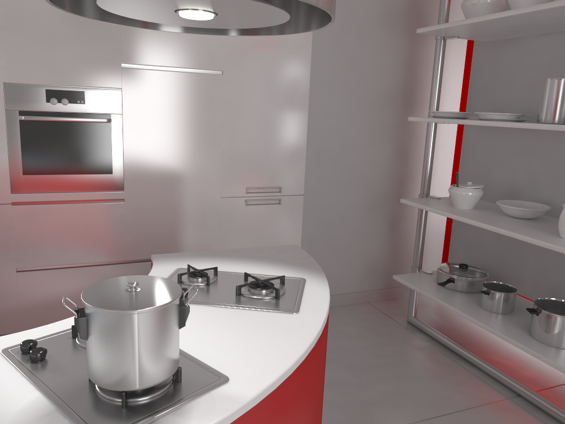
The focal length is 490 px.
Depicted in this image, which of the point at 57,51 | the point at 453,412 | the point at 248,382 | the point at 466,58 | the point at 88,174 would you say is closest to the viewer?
the point at 248,382

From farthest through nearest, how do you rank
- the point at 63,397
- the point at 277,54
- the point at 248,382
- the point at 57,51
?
1. the point at 277,54
2. the point at 57,51
3. the point at 248,382
4. the point at 63,397

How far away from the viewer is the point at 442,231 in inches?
157

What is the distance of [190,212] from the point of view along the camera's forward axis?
3.13 meters

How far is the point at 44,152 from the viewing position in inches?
108

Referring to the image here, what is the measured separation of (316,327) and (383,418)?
1330mm

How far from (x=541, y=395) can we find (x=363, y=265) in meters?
1.52

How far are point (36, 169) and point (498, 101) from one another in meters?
2.79

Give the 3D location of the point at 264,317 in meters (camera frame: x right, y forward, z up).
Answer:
(-0.05, 1.36, -0.29)

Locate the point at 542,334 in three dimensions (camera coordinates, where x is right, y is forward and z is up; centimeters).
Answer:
(123, 232, -58)

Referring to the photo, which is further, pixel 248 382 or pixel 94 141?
pixel 94 141

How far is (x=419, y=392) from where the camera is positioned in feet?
8.57

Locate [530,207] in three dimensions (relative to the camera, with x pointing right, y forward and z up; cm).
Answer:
(139, 275, 2)

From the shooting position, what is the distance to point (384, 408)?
2451mm

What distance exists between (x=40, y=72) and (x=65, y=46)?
19cm

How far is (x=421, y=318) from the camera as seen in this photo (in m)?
3.55

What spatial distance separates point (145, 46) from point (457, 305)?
90.8 inches

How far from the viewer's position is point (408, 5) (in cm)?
344

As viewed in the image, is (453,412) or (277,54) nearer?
(453,412)

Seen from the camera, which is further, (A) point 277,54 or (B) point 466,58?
(B) point 466,58

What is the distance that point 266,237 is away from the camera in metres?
3.38

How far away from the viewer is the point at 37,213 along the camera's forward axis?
2.78 m

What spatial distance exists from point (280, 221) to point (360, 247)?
0.71 m
